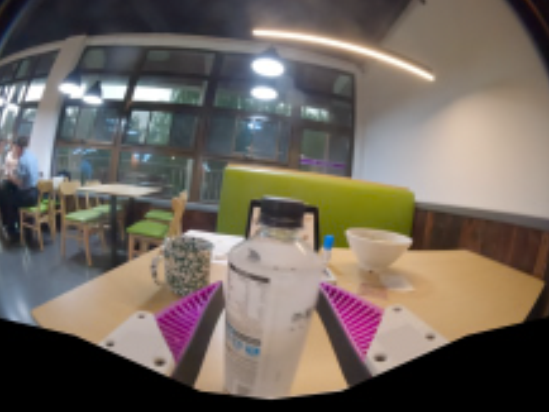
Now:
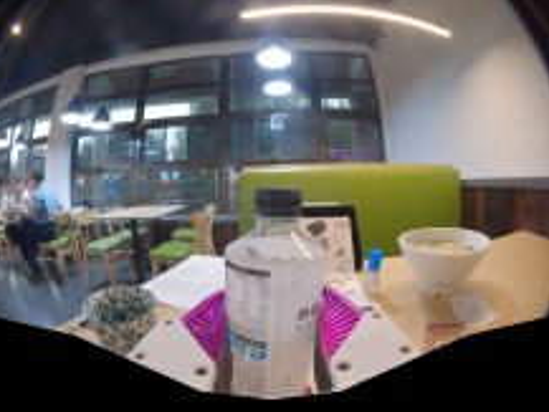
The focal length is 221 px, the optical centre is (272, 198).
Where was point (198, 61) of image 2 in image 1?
[192, 52]
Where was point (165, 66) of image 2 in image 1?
[160, 50]
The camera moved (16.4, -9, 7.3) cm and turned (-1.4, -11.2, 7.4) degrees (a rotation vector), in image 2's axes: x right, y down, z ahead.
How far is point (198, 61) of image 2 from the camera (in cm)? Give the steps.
In image 1: (192, 52)
Lens distortion: too large to triangulate
Depth by eye ~ 282.9 cm
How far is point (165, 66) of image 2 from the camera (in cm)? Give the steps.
In image 1: (160, 50)
Lens distortion: too large to triangulate
Depth by eye ~ 283.9 cm
